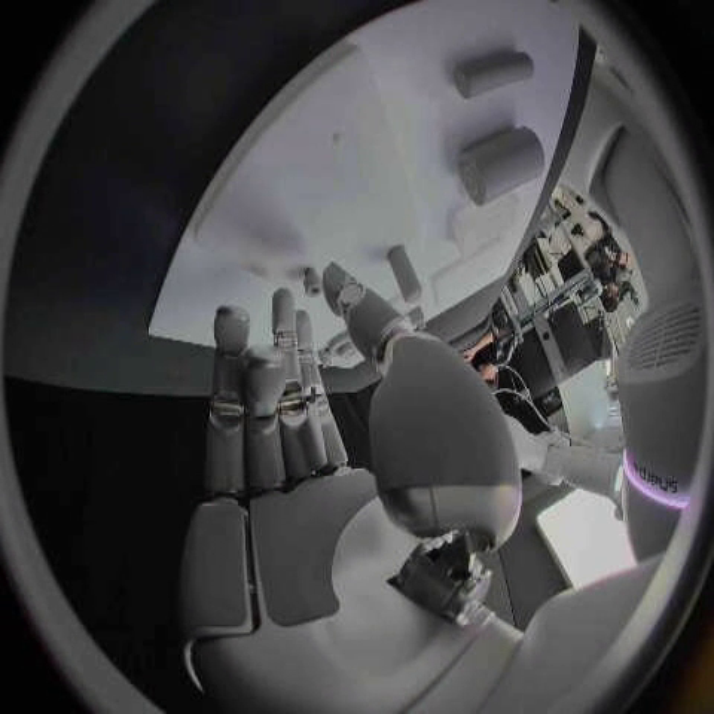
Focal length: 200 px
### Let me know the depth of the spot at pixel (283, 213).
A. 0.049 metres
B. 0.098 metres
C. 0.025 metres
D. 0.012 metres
B. 0.098 metres

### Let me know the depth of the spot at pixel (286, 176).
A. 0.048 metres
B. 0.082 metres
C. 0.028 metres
B. 0.082 metres

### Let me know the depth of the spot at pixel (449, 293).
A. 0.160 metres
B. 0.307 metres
B. 0.307 metres

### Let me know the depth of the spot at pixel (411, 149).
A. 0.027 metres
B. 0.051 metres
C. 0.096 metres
C. 0.096 metres

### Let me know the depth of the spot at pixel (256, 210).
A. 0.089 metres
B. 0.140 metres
A. 0.089 metres

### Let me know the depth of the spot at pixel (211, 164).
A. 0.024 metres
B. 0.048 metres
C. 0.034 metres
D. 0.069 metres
D. 0.069 metres

